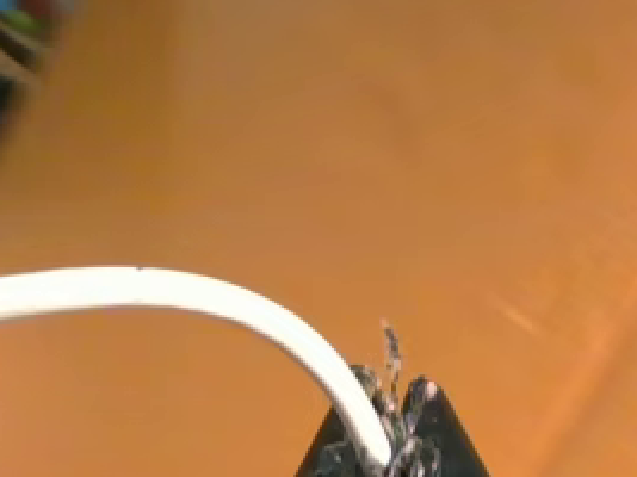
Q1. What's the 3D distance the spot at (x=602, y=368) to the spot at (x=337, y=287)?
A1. 14.6 cm.

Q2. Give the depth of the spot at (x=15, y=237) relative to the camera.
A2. 54.2 cm.

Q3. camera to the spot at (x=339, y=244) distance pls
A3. 43.6 cm.

